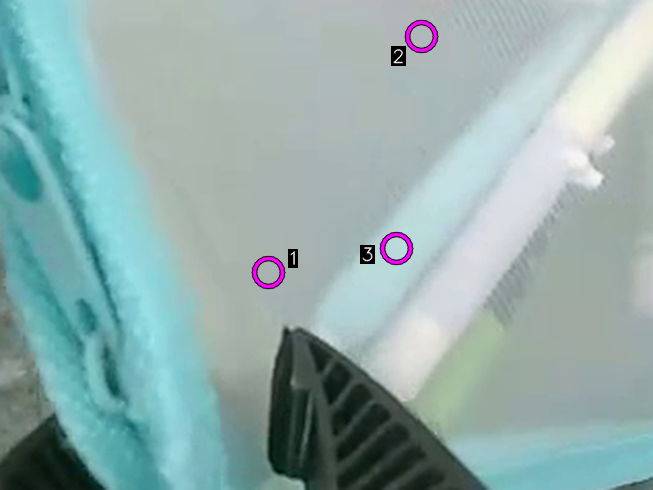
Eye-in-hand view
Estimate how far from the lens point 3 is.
212 mm.

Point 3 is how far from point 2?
51 mm.

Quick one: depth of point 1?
201 mm.

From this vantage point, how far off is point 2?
220 mm.

